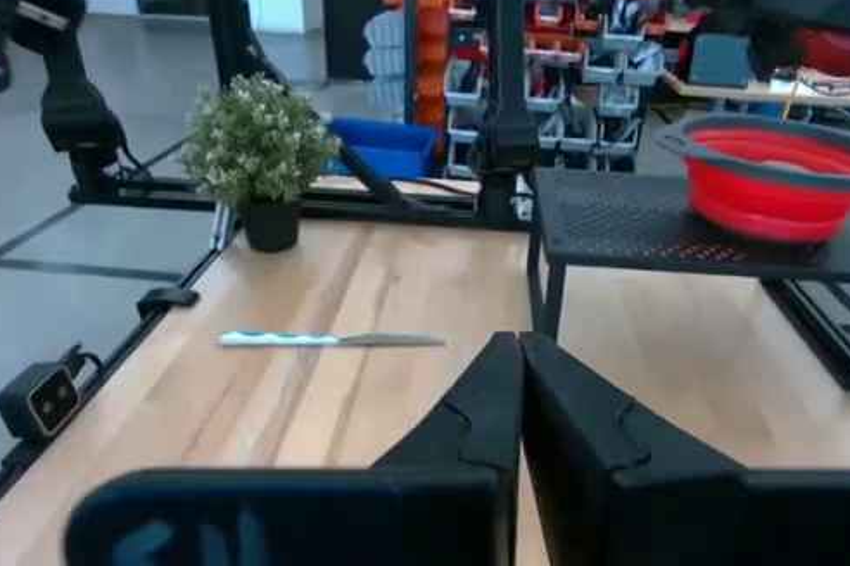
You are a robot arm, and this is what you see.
Q1. Before I pick it up, is the bushy potted plant wider than 20 centimeters? Yes or no?
A1. no

Q2. Checking: how far is the knife at x=237, y=339 from the bushy potted plant at x=263, y=144, in centimeters? Roughly is fine.
A2. 22 centimeters

